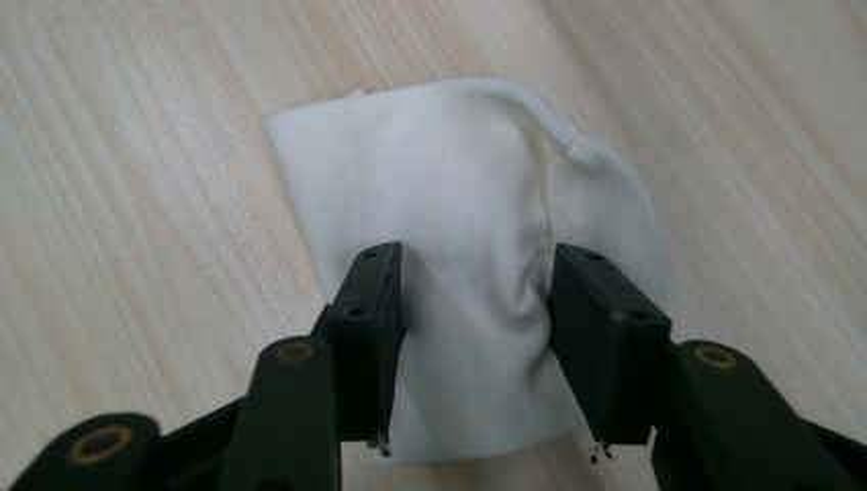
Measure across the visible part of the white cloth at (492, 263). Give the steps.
Physical size ≈ 9.0 cm
Edge pixels: (427, 85), (555, 435)
Size in the image = sqrt((555 - 427)^2 + (435 - 85)^2) = 373 px
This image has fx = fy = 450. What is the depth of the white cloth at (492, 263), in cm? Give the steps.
Distance = focal length * physical size / size in the image = 450 * 9.0 / 373 = 10.9 cm
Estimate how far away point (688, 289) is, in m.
0.112
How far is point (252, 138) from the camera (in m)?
0.117
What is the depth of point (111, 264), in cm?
11.6
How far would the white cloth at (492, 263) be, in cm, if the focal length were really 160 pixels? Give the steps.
Distance = focal length * physical size / size in the image = 160 * 9.0 / 373 = 3.9 cm
